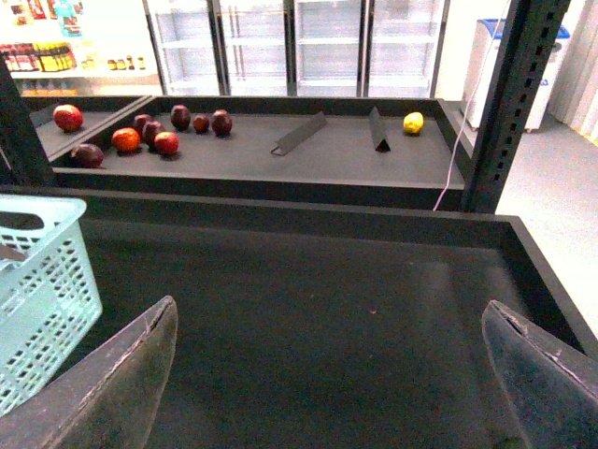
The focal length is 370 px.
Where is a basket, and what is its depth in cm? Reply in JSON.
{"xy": [43, 282], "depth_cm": 45.7}
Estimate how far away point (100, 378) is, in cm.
6.8
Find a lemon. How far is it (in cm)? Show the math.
Position in the image: (413, 121)
Opposite edges: (413, 112), (413, 136)
Apparent size = 136 − 112 = 24 px
Physical size ≈ 8.2 cm
Distance = focal length × physical size ÷ apparent size = 370 × 8.2 ÷ 24 = 126.4 cm
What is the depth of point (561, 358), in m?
0.075
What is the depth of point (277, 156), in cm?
117.5
